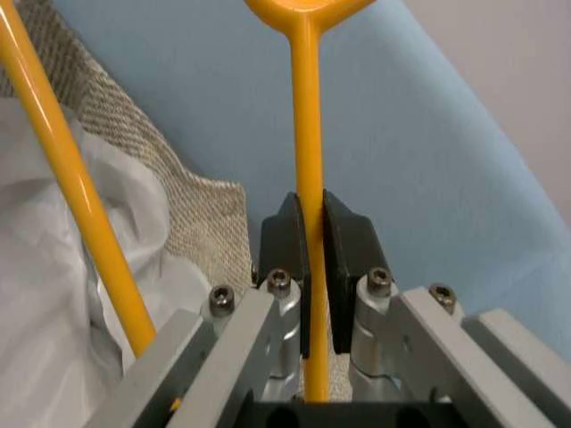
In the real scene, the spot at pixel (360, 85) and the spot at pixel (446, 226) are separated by 0.225 m, point to point.
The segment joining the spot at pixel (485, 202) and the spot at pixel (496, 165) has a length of 0.045 m.
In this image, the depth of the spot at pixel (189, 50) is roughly 0.492 m.
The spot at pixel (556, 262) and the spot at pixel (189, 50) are 0.653 m apart.
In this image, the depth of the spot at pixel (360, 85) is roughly 0.444 m.
